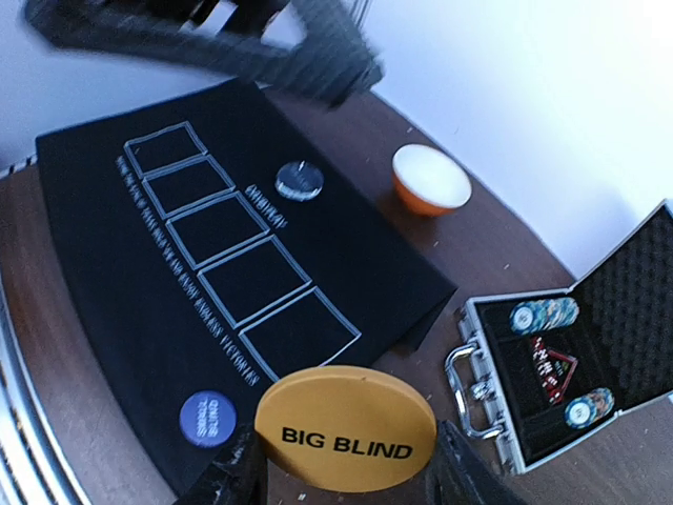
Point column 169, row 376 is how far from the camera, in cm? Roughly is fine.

27

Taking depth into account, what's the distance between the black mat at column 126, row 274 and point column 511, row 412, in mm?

413

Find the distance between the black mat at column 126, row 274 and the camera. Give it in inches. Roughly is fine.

12

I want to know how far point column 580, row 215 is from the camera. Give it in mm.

502

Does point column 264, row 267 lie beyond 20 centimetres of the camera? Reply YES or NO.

YES

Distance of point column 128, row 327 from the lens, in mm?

282

